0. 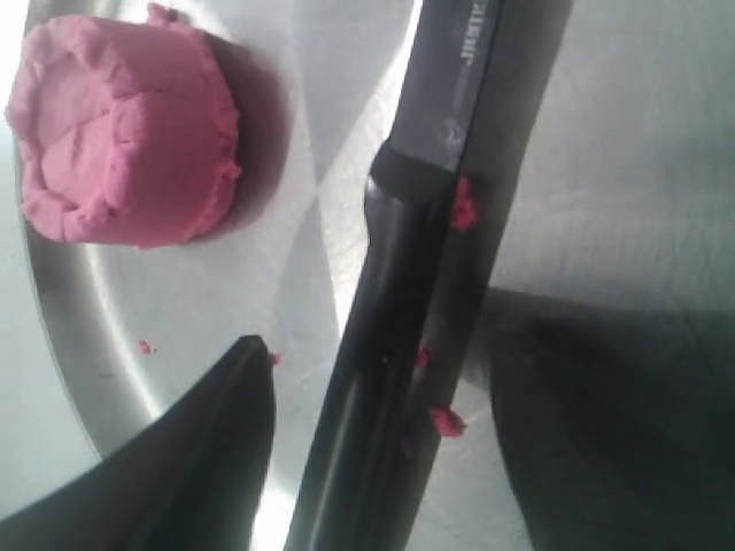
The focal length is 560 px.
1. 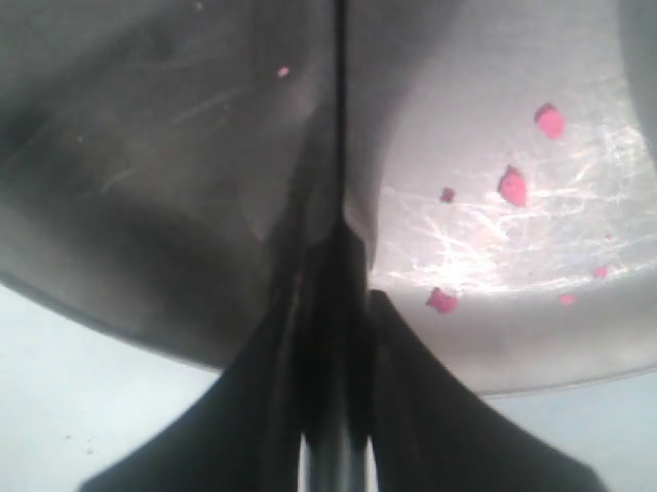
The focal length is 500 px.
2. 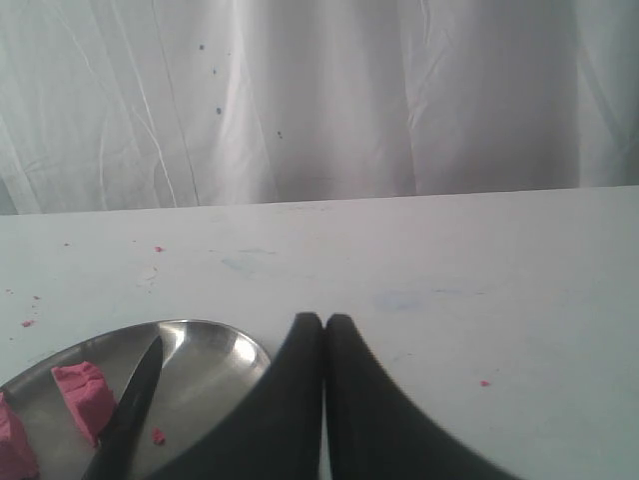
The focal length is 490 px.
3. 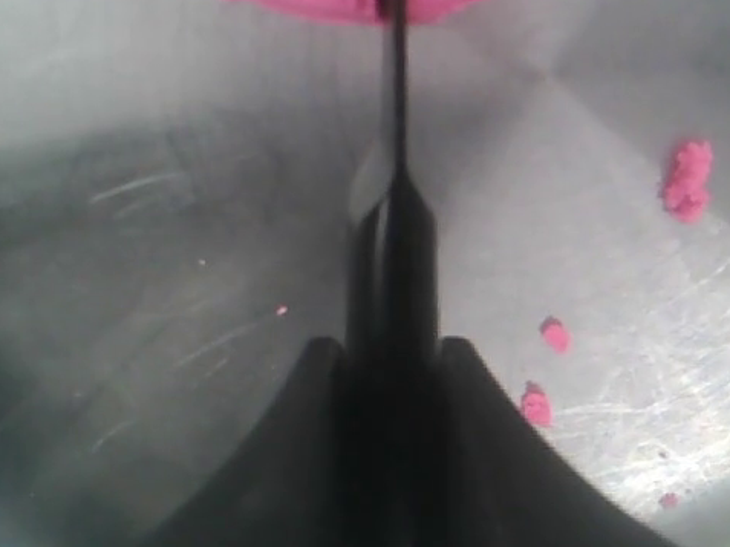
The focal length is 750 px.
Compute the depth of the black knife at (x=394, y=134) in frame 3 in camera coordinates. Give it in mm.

124 mm

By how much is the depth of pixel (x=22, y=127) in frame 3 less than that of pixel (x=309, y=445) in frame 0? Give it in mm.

40 mm

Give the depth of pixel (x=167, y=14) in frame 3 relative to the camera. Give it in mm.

114 mm

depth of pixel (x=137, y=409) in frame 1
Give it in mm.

159 mm

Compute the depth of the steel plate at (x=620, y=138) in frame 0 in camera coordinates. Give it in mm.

109 mm

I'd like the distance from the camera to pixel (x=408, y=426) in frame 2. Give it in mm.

72 mm

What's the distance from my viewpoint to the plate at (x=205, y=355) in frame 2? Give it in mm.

436 mm

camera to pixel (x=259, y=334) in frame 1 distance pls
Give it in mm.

110 mm

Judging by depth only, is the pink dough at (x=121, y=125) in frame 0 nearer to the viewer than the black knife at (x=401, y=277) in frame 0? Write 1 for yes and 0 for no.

0

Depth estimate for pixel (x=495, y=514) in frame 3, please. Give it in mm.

84 mm

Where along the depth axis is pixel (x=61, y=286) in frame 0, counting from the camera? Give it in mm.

209 mm

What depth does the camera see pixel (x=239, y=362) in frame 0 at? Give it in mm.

114 mm

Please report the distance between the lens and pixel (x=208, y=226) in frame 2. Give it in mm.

725 mm

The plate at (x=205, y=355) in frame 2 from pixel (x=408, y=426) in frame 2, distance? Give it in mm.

392 mm

